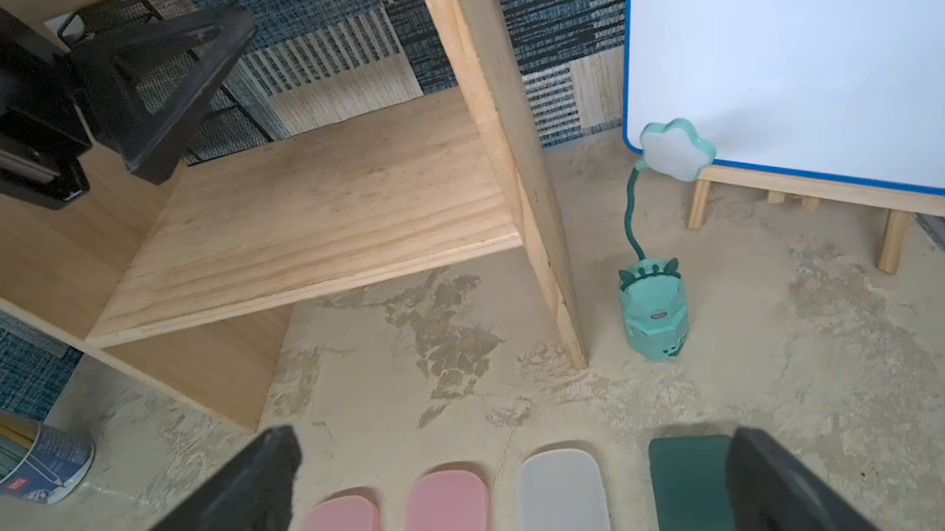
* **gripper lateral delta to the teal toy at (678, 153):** 11 cm to the right
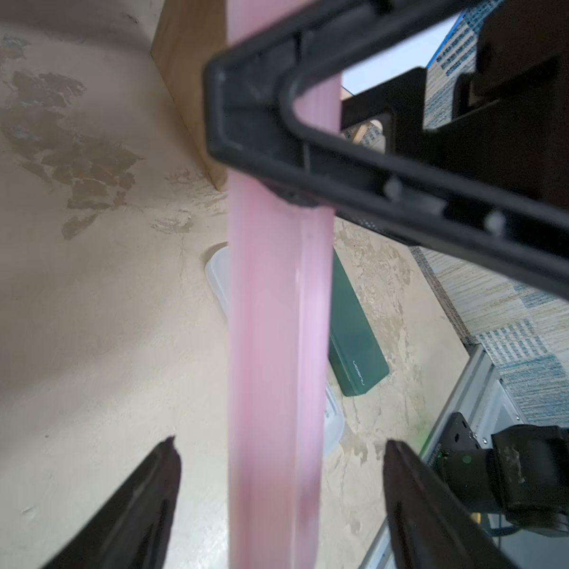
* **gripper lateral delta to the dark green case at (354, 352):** 8 cm to the right
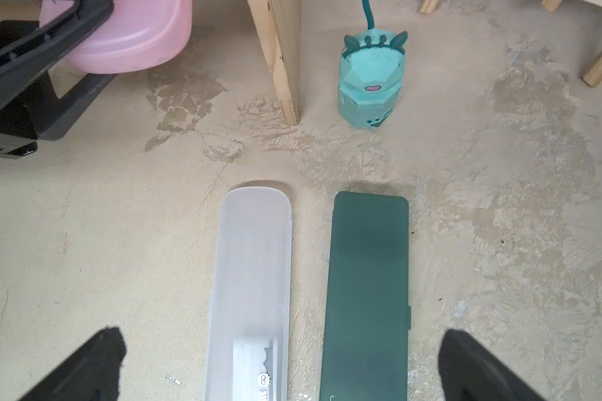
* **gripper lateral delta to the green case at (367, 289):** 8 cm to the right
